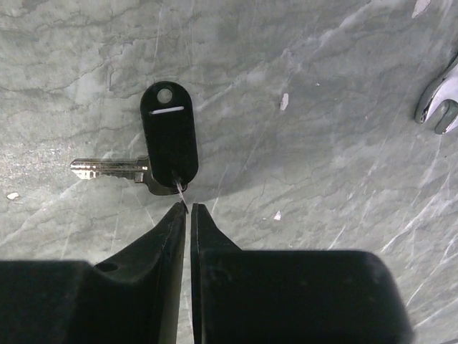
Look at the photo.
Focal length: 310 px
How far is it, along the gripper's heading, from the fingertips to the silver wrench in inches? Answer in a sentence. Projected onto the approach axis, the distance from the fingertips to the silver wrench comes to 2in.
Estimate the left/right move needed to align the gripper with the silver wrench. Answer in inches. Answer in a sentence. The lateral shift required before the jaws line up with the silver wrench is 5in to the right.
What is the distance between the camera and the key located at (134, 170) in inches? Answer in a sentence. The key located at (134, 170) appears at a camera distance of 6in.
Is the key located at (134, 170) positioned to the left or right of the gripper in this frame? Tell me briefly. The key located at (134, 170) lies to the gripper's left.
